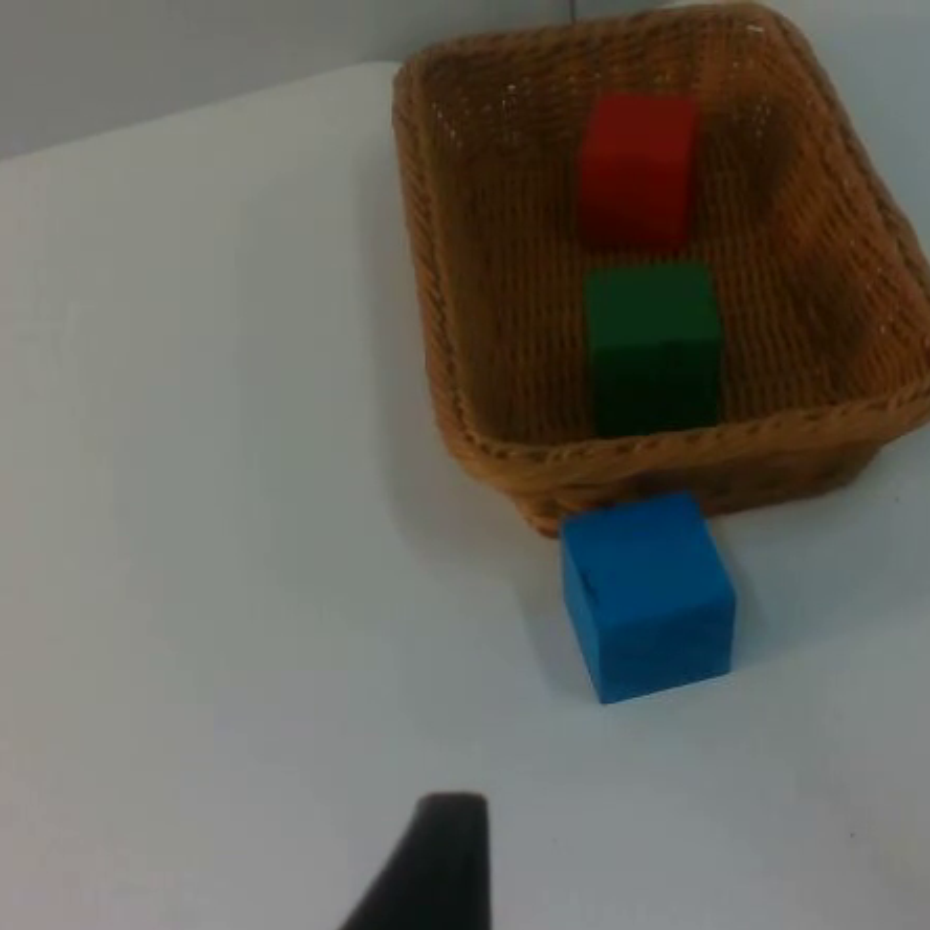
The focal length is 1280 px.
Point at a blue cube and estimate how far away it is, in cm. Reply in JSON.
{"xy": [646, 598], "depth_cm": 42.7}
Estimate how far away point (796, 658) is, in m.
0.465
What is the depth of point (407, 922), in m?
0.090
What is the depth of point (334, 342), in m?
0.590
